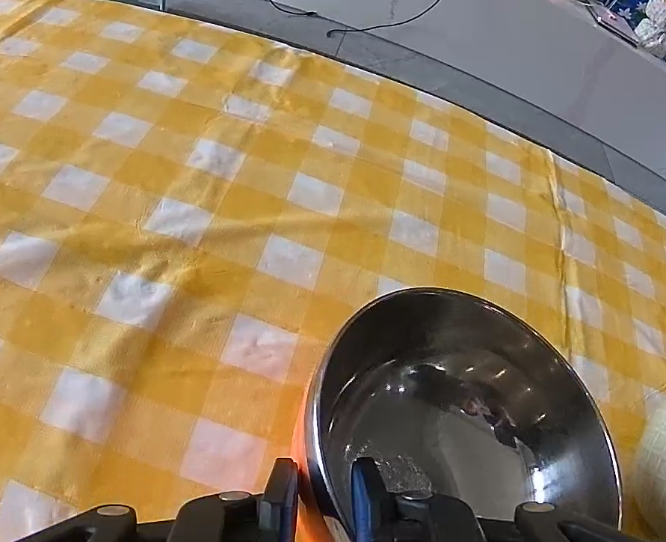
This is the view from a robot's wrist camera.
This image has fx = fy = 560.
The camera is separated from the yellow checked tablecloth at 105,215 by 28.2 cm.
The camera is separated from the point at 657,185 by 150.5 cm.
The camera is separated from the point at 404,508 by 10.3 cm.
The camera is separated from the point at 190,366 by 24.3 cm.
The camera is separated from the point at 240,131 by 35.4 cm.
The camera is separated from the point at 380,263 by 31.8 cm.
